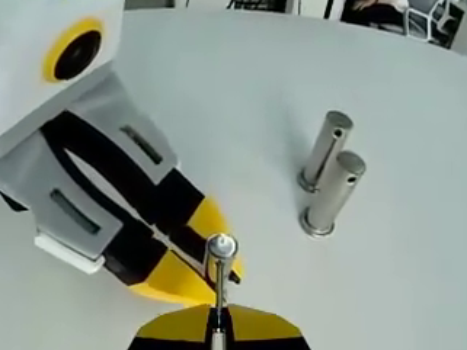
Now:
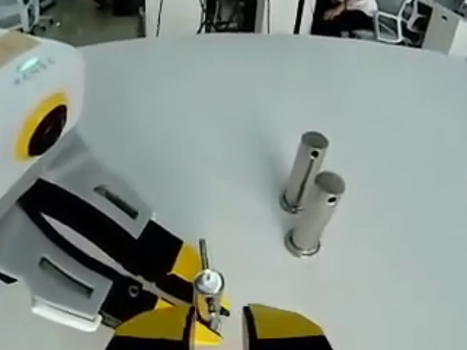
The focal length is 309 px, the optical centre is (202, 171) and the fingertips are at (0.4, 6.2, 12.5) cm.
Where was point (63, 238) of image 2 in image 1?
[80, 173]
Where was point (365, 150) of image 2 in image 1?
[386, 138]
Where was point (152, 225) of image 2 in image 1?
[174, 174]
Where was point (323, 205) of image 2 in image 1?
[342, 184]
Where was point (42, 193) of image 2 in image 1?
[67, 126]
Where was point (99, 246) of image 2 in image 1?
[116, 187]
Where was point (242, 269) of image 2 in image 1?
[256, 239]
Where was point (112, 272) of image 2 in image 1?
[125, 214]
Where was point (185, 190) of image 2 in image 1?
[207, 153]
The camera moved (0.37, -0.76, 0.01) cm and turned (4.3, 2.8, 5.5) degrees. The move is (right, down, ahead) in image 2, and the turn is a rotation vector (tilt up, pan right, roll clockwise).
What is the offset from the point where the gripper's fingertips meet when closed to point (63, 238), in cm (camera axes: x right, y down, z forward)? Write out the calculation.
Match in image 1: (80, 173)
Lens distortion: too large to triangulate
Depth ≈ 13.2 cm
Right of the camera ≈ -6.5 cm
Down from the camera ≈ 3.2 cm
Offset = (right, down, depth) - fingertips = (-6.5, 3.2, 13.2) - (0.4, 6.2, 12.5) = (-6.9, -3.0, 0.7) cm
Would closing now pinch that exact spot? no
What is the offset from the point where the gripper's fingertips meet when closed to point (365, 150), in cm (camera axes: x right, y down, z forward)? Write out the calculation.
Match in image 1: (386, 138)
Lens distortion: too large to triangulate
Depth ≈ 30.1 cm
Right of the camera ≈ 17.7 cm
Down from the camera ≈ -2.2 cm
Offset = (right, down, depth) - fingertips = (17.7, -2.2, 30.1) - (0.4, 6.2, 12.5) = (17.3, -8.4, 17.6) cm
Would closing now pinch that exact spot? no
